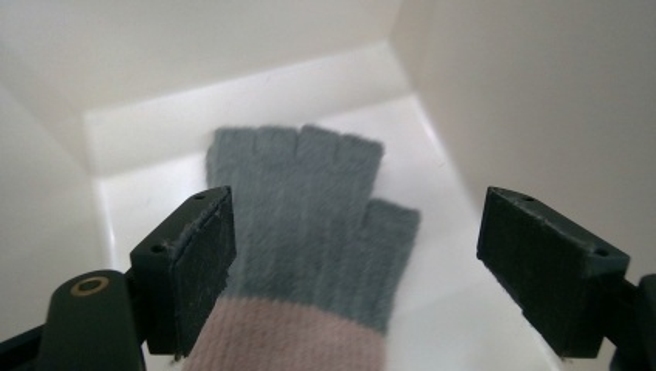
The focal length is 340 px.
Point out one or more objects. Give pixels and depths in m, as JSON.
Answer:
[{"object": "white plastic box", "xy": [232, 85], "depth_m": 0.223}]

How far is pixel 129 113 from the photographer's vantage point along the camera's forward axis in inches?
8.32

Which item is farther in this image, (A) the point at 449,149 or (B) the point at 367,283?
(A) the point at 449,149

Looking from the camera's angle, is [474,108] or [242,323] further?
[474,108]

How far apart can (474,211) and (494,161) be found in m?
0.03

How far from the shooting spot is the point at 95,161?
0.20m

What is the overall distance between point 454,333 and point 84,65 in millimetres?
254

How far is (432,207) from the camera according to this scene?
20.5 centimetres

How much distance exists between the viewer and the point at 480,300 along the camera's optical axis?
0.19 m

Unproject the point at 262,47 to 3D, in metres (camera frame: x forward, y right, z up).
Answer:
(0.217, -0.043, 0.090)

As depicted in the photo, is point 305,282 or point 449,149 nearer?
point 305,282

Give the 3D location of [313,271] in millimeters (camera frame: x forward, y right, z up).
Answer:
(186, -8, -47)

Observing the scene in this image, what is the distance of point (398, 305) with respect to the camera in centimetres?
18.5

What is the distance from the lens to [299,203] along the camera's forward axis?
0.655 ft

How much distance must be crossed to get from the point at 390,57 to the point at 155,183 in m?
0.18

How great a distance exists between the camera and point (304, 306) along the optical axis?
181mm

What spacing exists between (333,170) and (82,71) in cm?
15.5

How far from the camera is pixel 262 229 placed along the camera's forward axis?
191 millimetres
